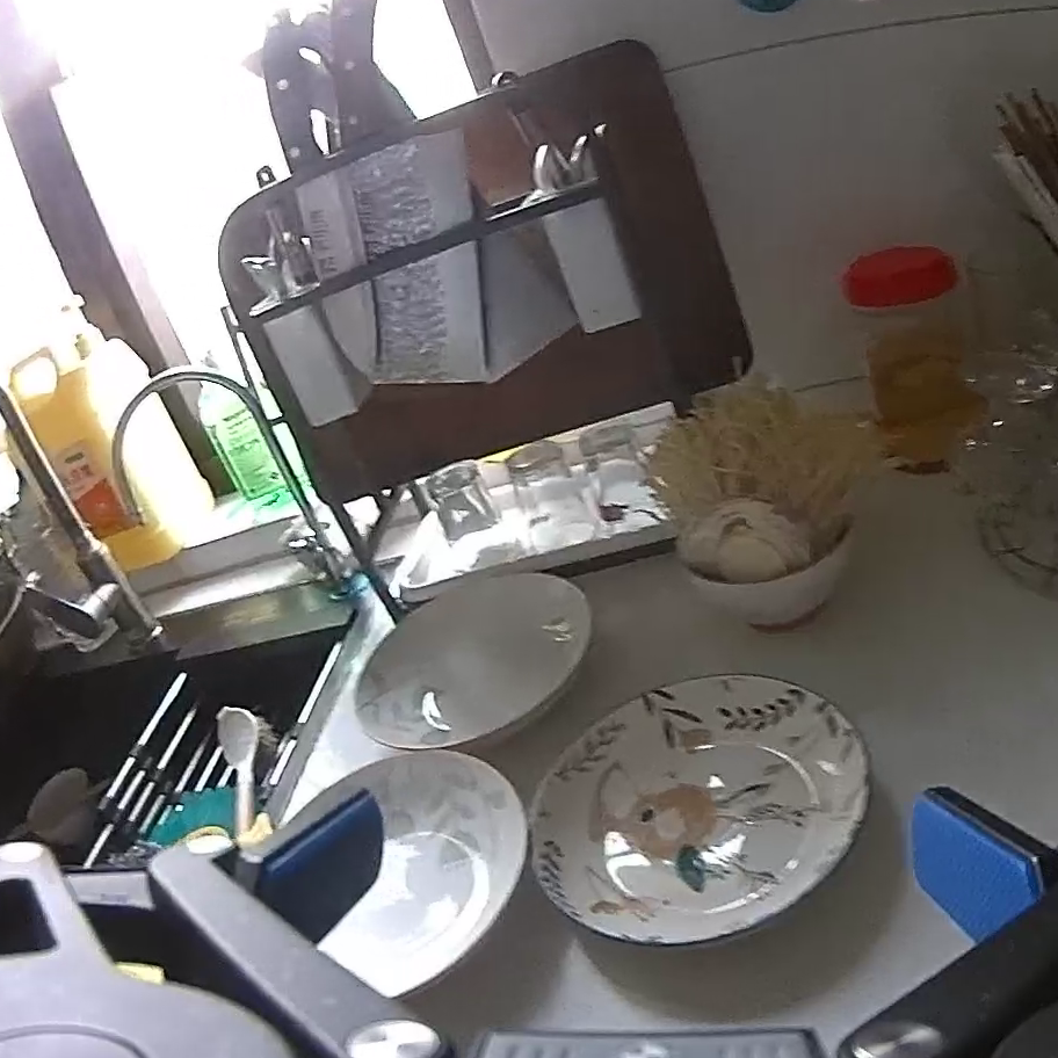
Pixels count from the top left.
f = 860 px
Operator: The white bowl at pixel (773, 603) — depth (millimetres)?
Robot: Approx. 526 millimetres
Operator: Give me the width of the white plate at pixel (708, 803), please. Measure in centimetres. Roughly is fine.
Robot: Approx. 18 centimetres
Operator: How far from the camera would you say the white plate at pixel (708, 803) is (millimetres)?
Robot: Approx. 459 millimetres
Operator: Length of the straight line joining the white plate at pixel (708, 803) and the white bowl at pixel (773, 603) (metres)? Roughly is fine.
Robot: Approx. 0.13 metres
